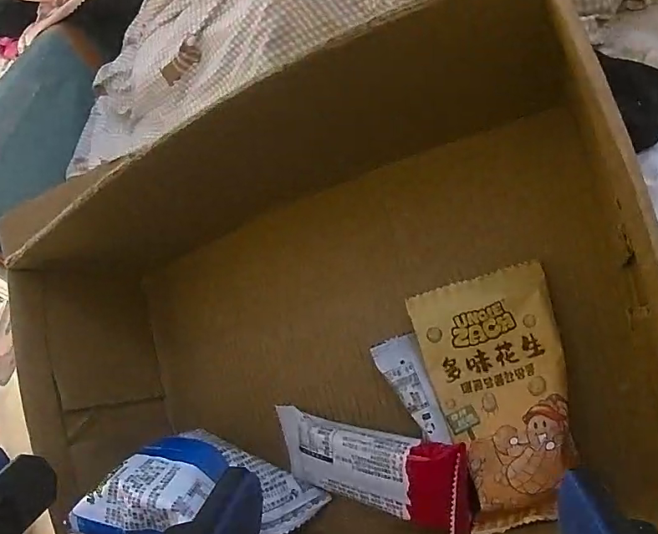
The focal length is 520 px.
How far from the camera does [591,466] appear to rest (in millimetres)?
178

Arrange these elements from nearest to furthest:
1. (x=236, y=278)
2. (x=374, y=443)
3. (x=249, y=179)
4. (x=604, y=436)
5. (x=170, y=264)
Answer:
(x=604, y=436) → (x=374, y=443) → (x=249, y=179) → (x=236, y=278) → (x=170, y=264)

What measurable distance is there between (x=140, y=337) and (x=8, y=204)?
1.256 ft

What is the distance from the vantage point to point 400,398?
21.7 cm

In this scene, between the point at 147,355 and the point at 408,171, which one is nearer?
the point at 408,171

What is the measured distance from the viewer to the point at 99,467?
250mm

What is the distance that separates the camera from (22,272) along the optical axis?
248mm

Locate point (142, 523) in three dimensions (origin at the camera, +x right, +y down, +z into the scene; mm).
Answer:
(-89, 112, 203)

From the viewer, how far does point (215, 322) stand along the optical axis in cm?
28.9

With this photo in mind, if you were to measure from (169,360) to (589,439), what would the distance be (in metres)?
0.243

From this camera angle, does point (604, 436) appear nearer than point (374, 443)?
Yes

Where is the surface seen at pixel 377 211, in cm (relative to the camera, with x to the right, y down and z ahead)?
(2.3, -2.6, 24.4)

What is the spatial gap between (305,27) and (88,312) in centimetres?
31.1

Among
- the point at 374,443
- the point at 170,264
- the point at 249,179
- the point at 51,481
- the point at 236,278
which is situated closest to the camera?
the point at 51,481

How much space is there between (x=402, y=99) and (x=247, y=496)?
147mm

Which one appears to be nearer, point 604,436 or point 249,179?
point 604,436

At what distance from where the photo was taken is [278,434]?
0.258 meters

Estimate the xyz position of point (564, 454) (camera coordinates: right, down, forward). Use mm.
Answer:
(89, 71, 172)

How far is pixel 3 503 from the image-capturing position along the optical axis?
0.122 meters

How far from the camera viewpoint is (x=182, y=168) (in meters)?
0.204

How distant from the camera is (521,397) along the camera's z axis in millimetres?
190

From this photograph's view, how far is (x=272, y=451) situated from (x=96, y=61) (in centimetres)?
80.4
